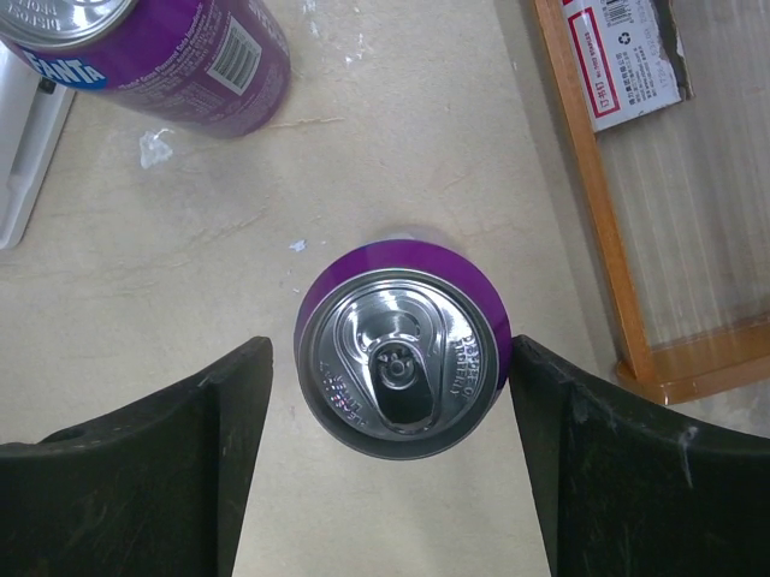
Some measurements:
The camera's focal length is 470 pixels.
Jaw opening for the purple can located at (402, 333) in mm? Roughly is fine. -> 60 mm
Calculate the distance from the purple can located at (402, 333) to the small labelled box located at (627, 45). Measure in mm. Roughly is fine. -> 161 mm
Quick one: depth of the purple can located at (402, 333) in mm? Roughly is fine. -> 126 mm
